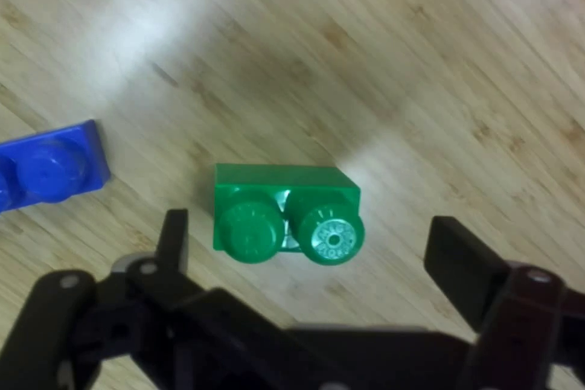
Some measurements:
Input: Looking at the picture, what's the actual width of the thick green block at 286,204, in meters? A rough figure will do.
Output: 0.06
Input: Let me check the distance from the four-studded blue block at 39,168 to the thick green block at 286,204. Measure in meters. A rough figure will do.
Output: 0.11
